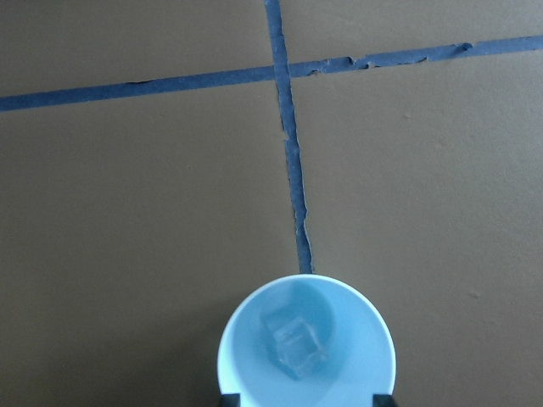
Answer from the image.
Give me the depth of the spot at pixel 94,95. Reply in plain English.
I'd estimate 26.2 centimeters.
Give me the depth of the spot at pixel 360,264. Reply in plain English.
I'd estimate 25.6 centimeters.
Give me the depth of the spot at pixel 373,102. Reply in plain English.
I'd estimate 26.5 centimeters.
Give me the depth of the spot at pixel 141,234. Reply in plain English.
I'd estimate 25.5 centimeters.
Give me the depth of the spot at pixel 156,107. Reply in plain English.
I'd estimate 26.2 centimeters.
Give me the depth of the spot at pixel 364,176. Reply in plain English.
I'd estimate 26.1 centimeters.
